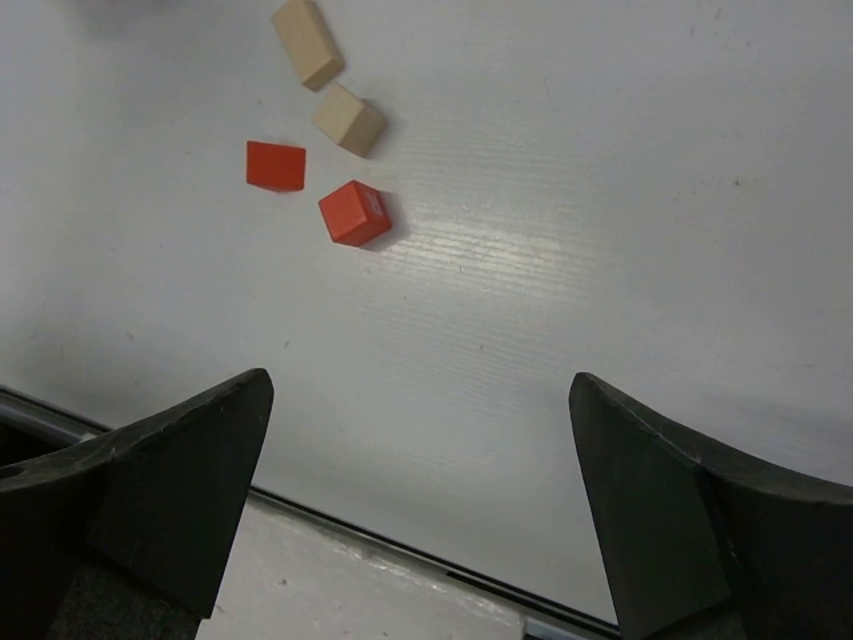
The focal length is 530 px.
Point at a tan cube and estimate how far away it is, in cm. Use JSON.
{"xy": [348, 118], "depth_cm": 31.8}
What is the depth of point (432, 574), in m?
0.328
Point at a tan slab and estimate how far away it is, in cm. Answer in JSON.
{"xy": [309, 43], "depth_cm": 34.6}
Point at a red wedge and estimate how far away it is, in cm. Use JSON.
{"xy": [276, 166], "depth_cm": 35.8}
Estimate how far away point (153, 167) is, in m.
0.424
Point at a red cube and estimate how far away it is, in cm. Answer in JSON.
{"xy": [353, 212], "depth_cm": 31.5}
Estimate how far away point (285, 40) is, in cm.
35.4
